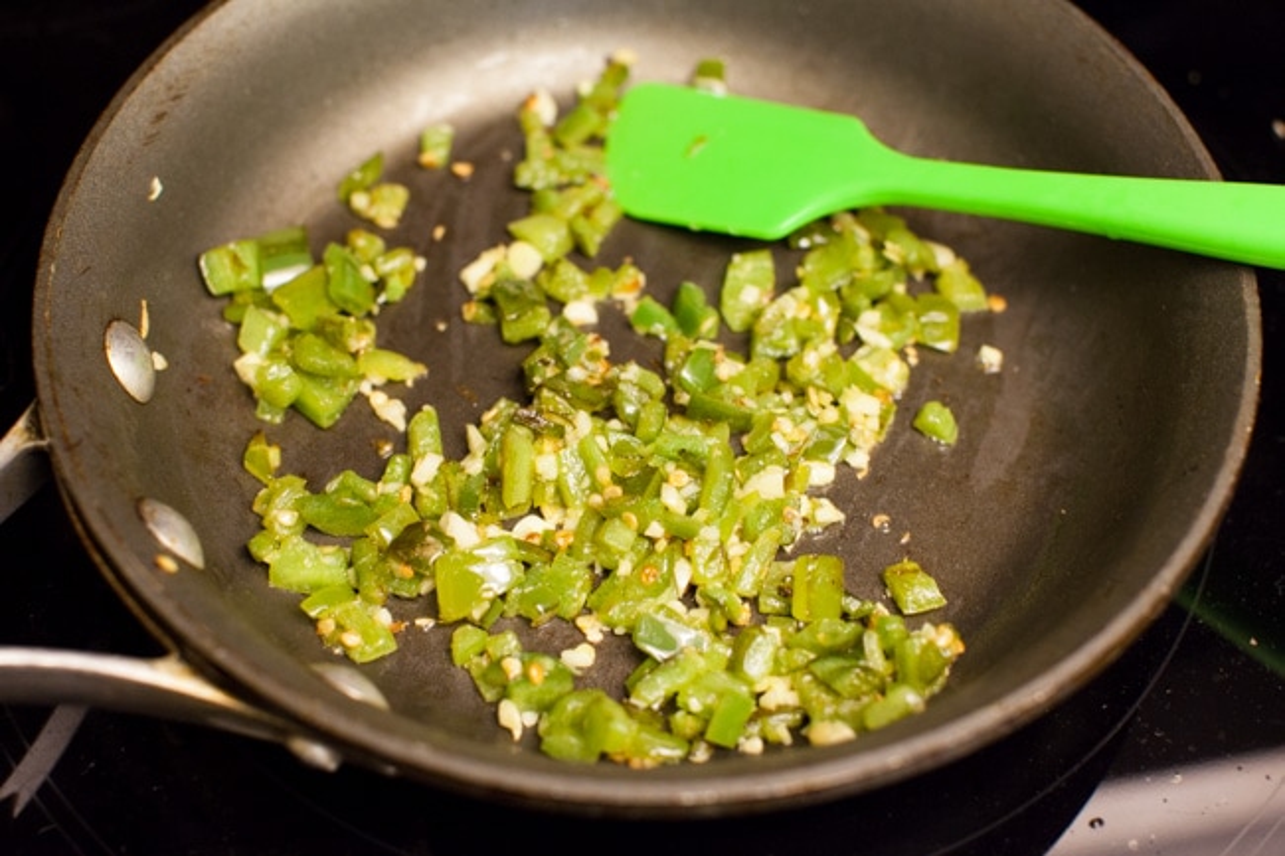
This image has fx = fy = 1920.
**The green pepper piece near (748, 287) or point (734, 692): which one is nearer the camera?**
point (734, 692)

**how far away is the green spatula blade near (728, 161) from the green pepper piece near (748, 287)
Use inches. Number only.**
1

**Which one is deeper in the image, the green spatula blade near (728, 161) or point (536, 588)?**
green spatula blade near (728, 161)

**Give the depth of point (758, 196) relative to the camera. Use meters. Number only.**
0.41

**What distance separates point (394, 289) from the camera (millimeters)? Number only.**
408

